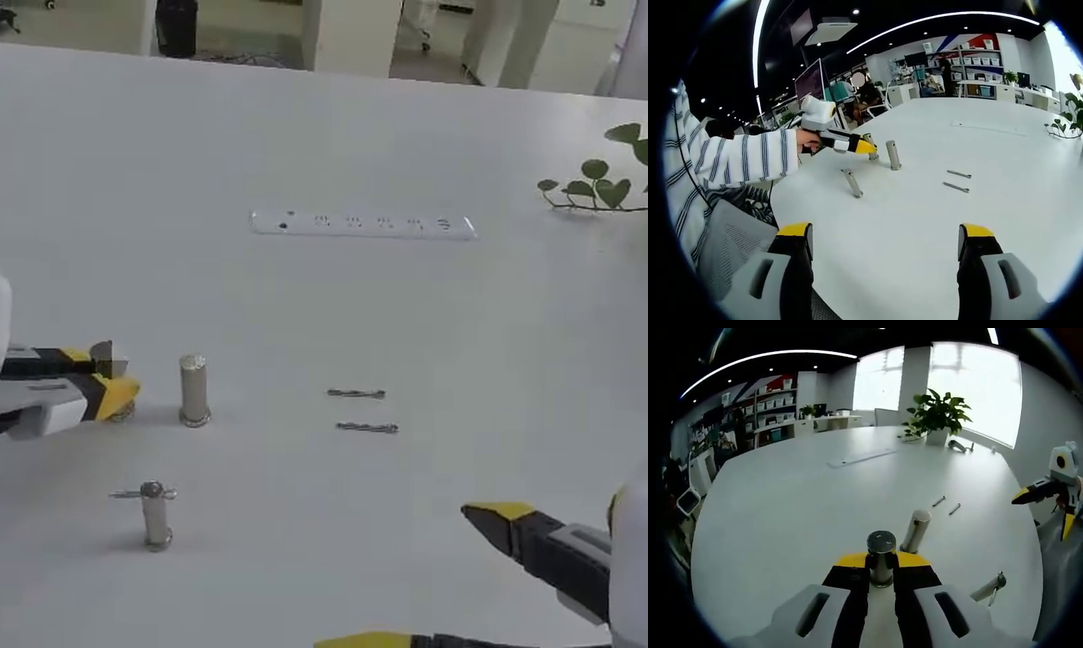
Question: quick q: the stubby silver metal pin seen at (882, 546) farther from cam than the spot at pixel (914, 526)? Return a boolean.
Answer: false

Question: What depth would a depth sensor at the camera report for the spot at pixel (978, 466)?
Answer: 55.3 centimetres

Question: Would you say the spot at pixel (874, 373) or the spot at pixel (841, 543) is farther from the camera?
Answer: the spot at pixel (874, 373)

